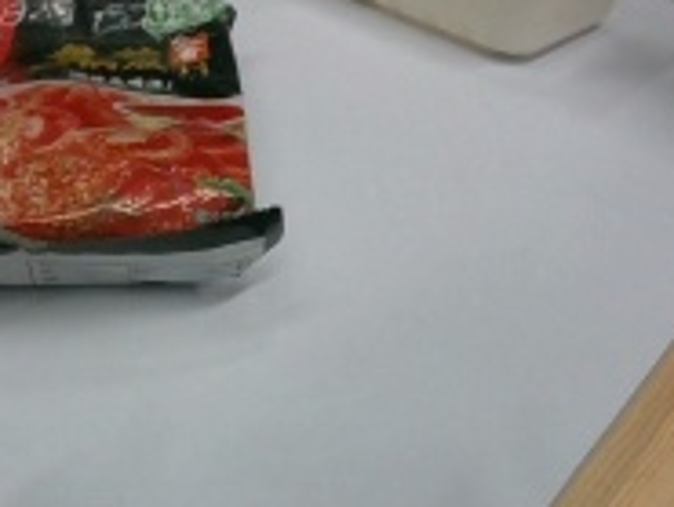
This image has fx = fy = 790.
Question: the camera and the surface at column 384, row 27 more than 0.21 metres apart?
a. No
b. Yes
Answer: b.

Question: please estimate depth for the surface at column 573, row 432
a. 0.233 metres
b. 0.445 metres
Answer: a.

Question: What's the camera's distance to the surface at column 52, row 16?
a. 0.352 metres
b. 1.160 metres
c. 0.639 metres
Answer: a.

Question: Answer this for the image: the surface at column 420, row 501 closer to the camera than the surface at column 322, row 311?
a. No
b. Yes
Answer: b.

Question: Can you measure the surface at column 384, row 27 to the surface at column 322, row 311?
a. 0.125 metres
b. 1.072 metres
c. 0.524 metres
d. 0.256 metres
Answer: d.

